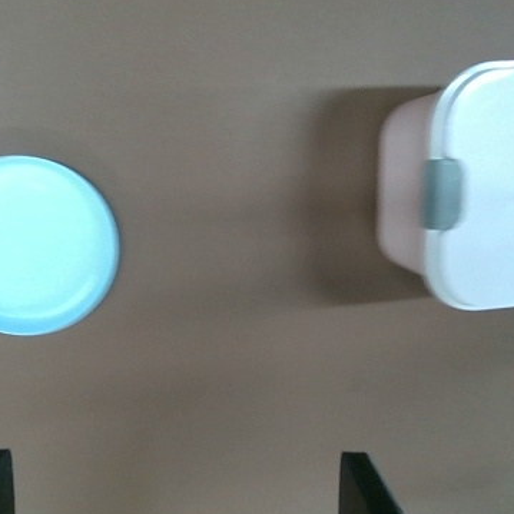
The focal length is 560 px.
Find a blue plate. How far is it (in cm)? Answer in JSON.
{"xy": [22, 244], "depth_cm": 58.0}
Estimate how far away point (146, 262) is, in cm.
61.8
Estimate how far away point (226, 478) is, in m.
0.70
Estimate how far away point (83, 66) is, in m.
0.56
